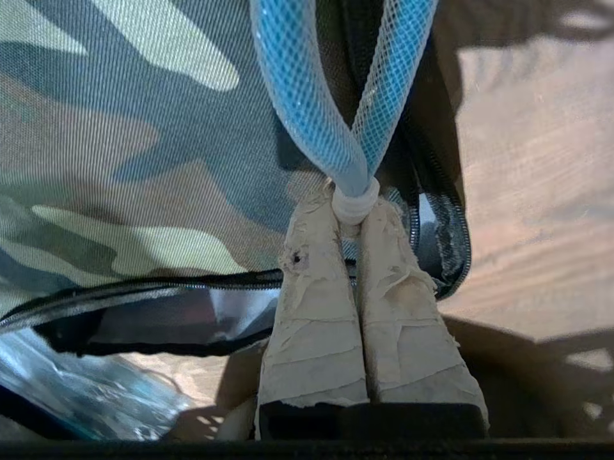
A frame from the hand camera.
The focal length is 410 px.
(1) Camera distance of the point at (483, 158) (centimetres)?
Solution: 36.7 cm
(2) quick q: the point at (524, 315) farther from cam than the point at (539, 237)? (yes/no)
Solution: Yes
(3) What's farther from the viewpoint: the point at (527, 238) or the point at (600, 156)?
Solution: The point at (527, 238)
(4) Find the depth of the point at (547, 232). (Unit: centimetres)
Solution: 42.1 cm
